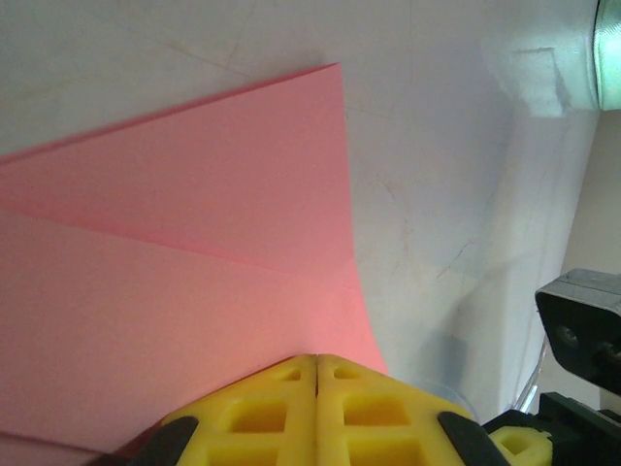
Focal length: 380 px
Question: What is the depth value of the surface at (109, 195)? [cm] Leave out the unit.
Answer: 5.1

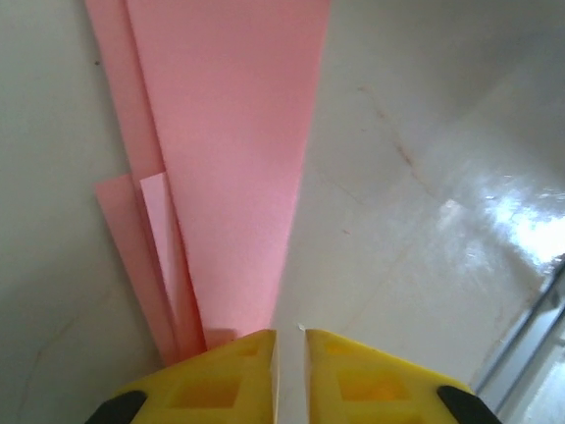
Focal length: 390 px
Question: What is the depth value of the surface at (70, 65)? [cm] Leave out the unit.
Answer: 6.6

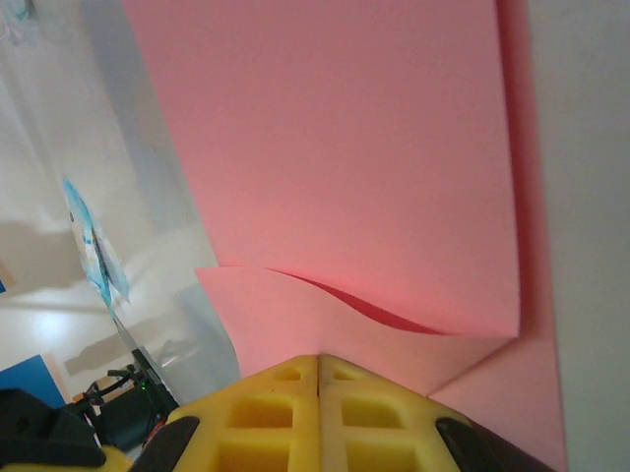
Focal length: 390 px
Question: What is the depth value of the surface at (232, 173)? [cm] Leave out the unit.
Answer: 9.5

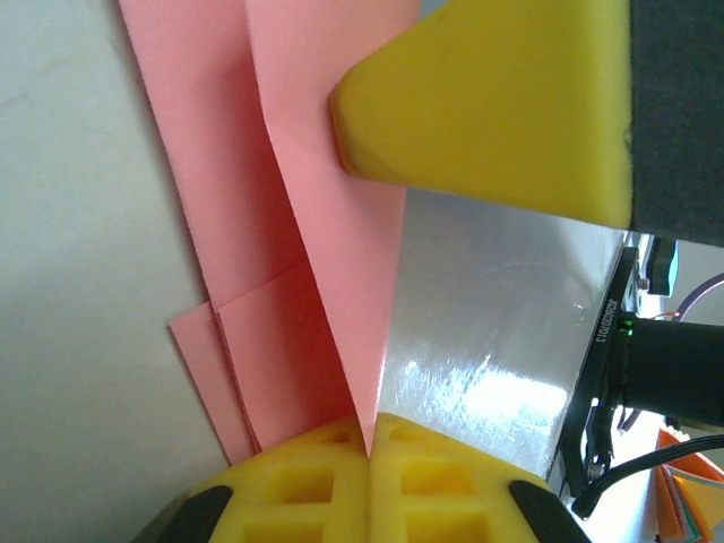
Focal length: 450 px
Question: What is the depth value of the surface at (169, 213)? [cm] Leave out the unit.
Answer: 6.5

